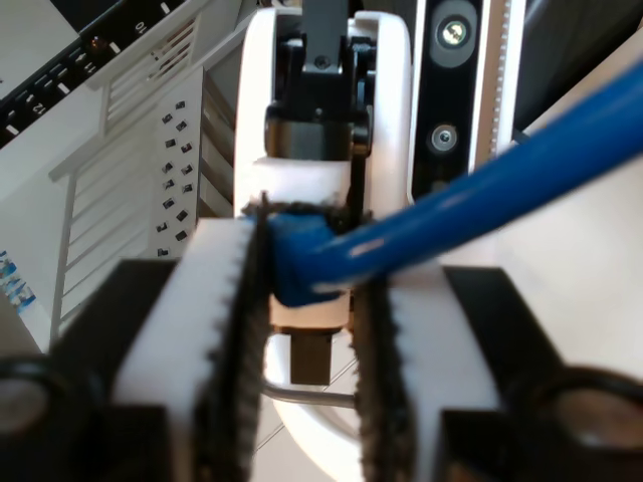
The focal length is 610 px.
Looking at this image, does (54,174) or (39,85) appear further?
(54,174)

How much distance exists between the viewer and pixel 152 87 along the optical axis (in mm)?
3637

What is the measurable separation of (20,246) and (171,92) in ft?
4.013

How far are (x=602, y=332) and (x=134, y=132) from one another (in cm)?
286.4

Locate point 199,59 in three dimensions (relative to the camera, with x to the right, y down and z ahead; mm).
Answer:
(-770, -1067, 3662)

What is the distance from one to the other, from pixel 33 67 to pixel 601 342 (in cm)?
157.3

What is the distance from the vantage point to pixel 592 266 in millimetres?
1643

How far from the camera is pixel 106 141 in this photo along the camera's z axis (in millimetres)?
3576

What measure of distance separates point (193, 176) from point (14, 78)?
10.939 ft

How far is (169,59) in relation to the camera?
3638 millimetres

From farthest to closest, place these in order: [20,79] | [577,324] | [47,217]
[47,217]
[577,324]
[20,79]

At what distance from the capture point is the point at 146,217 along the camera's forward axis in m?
3.604

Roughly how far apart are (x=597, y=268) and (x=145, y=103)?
282.7 centimetres

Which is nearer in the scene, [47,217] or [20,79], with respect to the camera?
[20,79]

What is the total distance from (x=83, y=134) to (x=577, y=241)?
9.321ft

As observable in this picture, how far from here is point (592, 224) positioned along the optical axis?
165.7 cm

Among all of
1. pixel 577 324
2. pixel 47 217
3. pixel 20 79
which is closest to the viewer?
pixel 20 79

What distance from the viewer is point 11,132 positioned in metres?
0.407

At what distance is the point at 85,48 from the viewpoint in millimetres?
401

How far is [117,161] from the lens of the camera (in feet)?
11.790

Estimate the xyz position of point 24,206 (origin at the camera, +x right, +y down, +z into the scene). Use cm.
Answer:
(-170.0, -18.2, 344.7)

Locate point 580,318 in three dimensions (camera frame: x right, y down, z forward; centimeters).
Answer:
(66.4, 21.1, 162.8)
